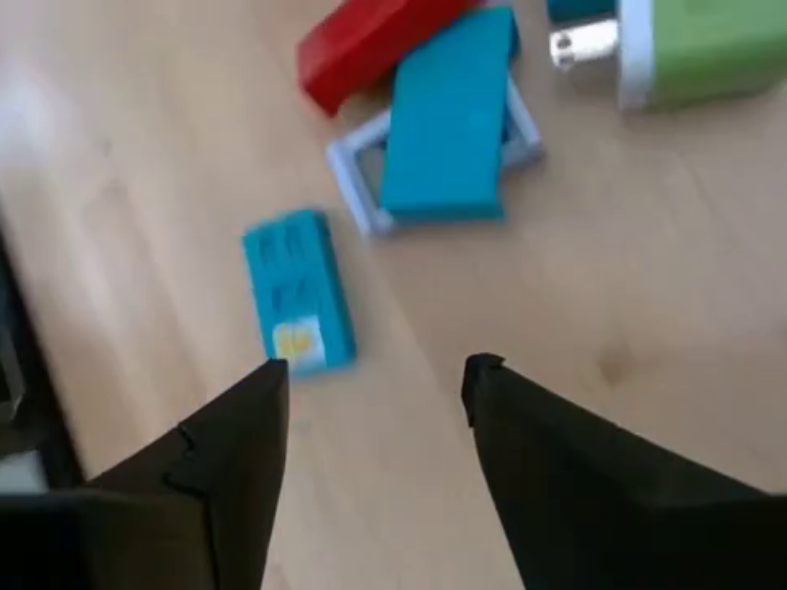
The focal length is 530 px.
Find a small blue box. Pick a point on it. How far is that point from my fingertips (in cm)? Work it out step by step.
Where the fingertips would meet: at (386, 383), depth ≈ 10.9 cm
Small blue box: at (292, 263), depth ≈ 19.0 cm
Forward = object depth − fingertip depth = 19.0 − 10.9 = 8.1 cm
Right of the fingertips ≈ -2.6 cm
Down from the fingertips ≈ -2.9 cm
Distance = √(forward² + right² + down²) = √(8.1² + (-2.6)² + (-2.9)²) = 9.0 cm
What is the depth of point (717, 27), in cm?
12.3
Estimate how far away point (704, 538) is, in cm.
4.8
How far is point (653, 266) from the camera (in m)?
0.150
